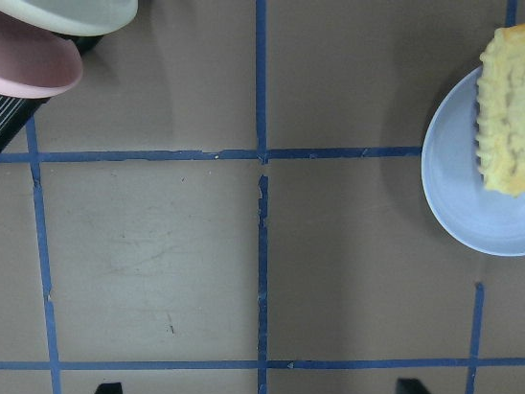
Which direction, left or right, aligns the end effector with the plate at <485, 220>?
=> Right.
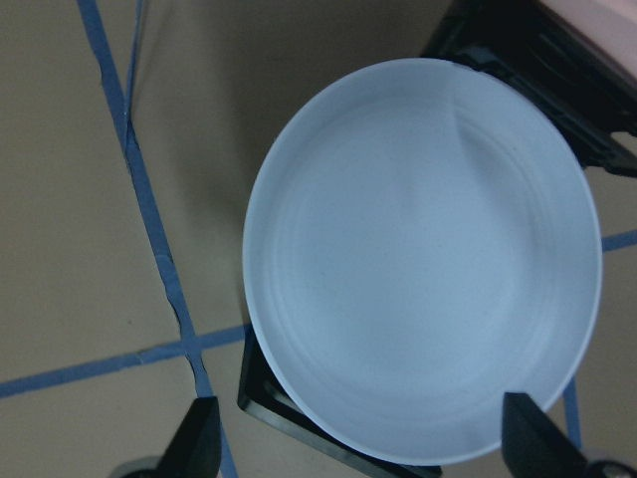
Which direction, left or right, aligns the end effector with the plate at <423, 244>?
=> Right.
